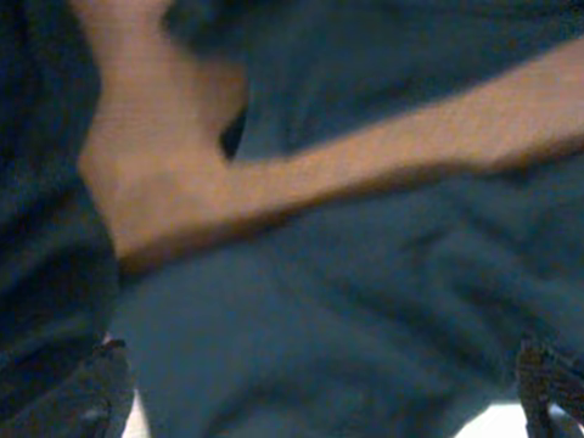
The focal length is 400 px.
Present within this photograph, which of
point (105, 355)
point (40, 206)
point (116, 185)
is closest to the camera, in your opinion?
point (105, 355)

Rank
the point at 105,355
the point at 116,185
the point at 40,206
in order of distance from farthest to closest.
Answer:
the point at 116,185 → the point at 40,206 → the point at 105,355

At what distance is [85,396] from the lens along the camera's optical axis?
0.266ft

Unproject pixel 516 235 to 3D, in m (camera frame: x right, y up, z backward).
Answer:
(0.123, -0.009, -0.205)

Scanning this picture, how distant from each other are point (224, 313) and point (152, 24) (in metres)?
0.140

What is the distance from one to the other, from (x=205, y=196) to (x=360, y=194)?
77 mm

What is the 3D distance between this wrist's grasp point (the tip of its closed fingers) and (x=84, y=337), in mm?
104

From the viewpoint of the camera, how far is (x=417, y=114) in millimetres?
196

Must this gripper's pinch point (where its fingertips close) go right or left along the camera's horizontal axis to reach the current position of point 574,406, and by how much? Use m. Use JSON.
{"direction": "right", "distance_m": 0.046}

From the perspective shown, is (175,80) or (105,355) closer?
(105,355)

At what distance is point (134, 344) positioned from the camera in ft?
0.661

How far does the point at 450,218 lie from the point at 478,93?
66mm

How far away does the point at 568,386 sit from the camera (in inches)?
2.77

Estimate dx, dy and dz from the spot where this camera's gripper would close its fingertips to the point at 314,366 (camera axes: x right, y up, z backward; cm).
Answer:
(0.5, -4.4, -11.3)

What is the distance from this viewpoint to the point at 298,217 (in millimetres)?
199

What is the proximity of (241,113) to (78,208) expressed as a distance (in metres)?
0.084

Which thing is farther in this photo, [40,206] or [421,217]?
[421,217]

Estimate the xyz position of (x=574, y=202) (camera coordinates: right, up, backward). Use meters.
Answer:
(0.157, 0.009, -0.205)

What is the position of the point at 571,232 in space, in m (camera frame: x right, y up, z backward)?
(0.156, -0.008, -0.206)

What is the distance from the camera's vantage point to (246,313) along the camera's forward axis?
20.3cm

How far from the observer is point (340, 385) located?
210 millimetres

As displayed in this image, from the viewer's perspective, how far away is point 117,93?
0.616ft

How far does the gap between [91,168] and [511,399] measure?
25.5cm

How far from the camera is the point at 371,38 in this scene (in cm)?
18.8

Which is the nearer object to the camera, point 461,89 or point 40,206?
point 40,206

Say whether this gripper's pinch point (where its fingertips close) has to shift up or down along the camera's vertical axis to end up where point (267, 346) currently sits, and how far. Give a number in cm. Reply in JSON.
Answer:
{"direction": "down", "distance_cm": 3.2}
